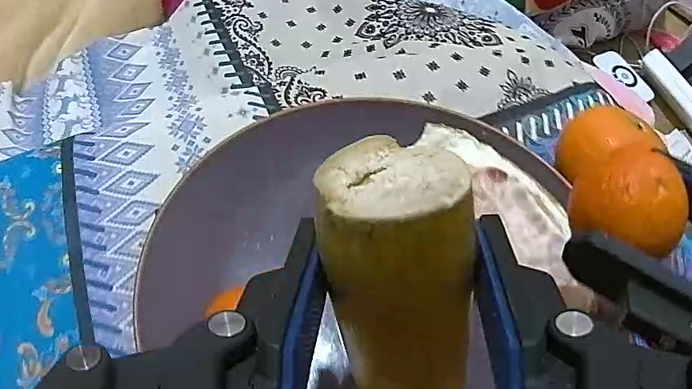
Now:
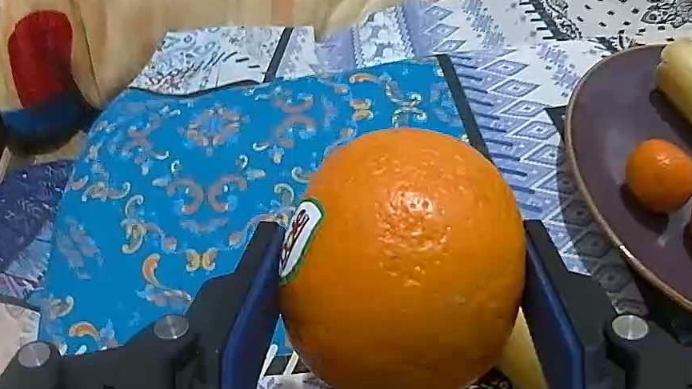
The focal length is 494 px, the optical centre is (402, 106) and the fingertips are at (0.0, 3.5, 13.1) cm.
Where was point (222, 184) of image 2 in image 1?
out of view
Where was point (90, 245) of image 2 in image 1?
out of view
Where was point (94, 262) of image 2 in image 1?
out of view
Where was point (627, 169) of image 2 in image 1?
[202, 311]
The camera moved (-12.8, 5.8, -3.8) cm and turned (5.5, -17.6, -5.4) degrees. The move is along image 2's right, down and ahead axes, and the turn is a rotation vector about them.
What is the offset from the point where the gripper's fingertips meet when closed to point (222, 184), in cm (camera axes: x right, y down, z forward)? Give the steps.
In image 1: out of view, so can't triangulate
Depth by eye ≈ 21.4 cm
Right of the camera ≈ -8.3 cm
Down from the camera ≈ 3.6 cm
From the fingertips = (right, down, depth) - fingertips = (-8.3, 3.6, 21.4) - (0.0, 3.5, 13.1) = (-8.3, 0.1, 8.3) cm
Between the fingers? no
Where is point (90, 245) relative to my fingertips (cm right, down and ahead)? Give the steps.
In image 1: out of view, so can't triangulate
Depth by eye ≈ 18.5 cm
Right of the camera ≈ -14.2 cm
Down from the camera ≈ 6.3 cm
From the fingertips = (right, down, depth) - fingertips = (-14.2, 6.3, 18.5) - (0.0, 3.5, 13.1) = (-14.2, 2.8, 5.4) cm
Between the fingers? no
